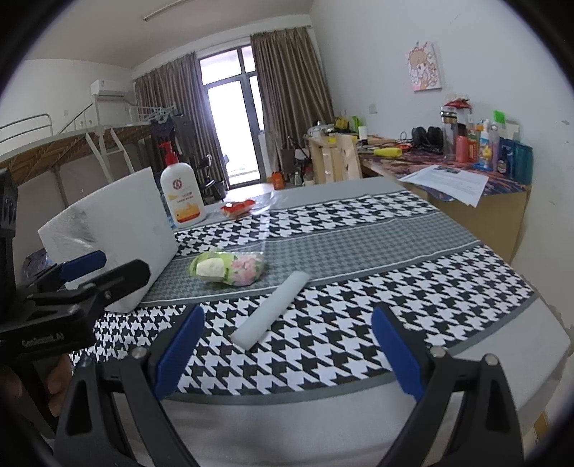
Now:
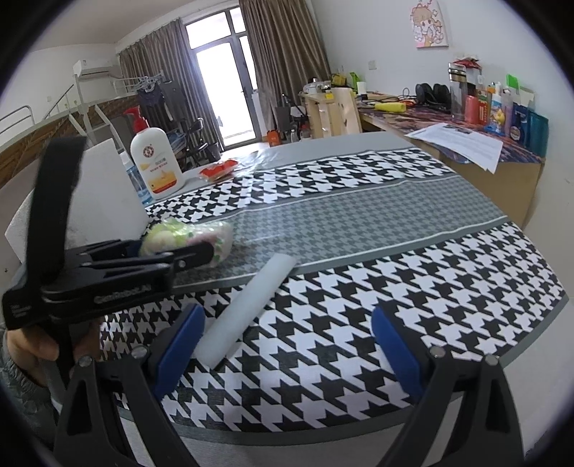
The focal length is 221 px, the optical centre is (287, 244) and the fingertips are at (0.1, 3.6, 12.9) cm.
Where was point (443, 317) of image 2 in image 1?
[420, 312]
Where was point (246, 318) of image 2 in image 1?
[273, 315]
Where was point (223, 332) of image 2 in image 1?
[254, 325]
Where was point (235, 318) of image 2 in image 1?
[264, 316]
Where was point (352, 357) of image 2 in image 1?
[353, 337]
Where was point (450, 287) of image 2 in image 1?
[425, 292]
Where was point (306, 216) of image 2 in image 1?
[315, 247]
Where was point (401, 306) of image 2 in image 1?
[387, 305]
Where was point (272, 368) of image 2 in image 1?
[295, 347]
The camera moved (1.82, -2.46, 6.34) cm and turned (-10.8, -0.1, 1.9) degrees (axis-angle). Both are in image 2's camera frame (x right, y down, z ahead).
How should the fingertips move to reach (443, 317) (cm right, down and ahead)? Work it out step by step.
Same point in image 1: (420, 312)
Lens distortion: too large to triangulate
Estimated depth ≈ 11.7 cm
Right of the camera ≈ 10.7 cm
Down from the camera ≈ 5.0 cm
Offset = (right, down, depth) - fingertips = (10.7, 5.0, 11.7) - (0.1, 3.6, 12.9) = (10.6, 1.4, -1.2) cm
Would closing now pinch that exact spot? no
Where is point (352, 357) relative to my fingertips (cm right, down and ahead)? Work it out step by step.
Same point in image 1: (353, 337)
Lens distortion: large, but it mostly cancels out here
Without the rotation = (353, 337) rotated by (10.8, 0.1, -1.9) degrees = (352, 289)
Parallax in y = 289 - 357 = -68 px
Pixels from centre = 289 - 244 = 45 px
Depth = (focal length * move down - pixels from centre * move ahead) / parallax = (221 * (-2.46) - 45 * 6.34) / (-68) = (-543.66 - 285.3) / (-68) = -828.96 / (-68) = 12.2 cm
Right of the camera ≈ 4.1 cm
Down from the camera ≈ 7.1 cm
Offset = (right, down, depth) - fingertips = (4.1, 7.1, 12.2) - (0.1, 3.6, 12.9) = (4.0, 3.5, -0.7) cm
Would closing now pinch that exact spot? no
